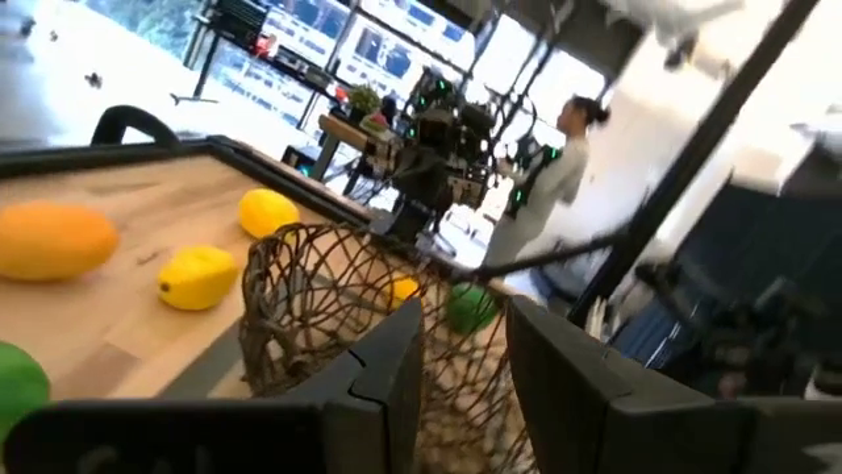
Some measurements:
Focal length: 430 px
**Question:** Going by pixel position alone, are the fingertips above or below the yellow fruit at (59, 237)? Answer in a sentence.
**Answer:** The fingertips appear below the yellow fruit at (59, 237) in the picture.

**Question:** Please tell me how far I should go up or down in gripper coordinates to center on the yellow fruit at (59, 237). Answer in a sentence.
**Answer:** The TCP, moving up or down in the gripper's frame to center on the yellow fruit at (59, 237), needs to go 4.4 cm down.

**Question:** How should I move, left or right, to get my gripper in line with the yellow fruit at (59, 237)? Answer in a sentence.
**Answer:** With the gripper as reference, the yellow fruit at (59, 237) sits to the left.

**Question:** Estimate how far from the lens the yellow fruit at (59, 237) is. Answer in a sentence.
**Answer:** Looking through the camera, the yellow fruit at (59, 237) is about 29.9 cm away.

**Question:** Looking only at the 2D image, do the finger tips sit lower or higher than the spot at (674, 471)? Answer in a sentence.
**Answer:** The finger tips are higher in the 2D image.

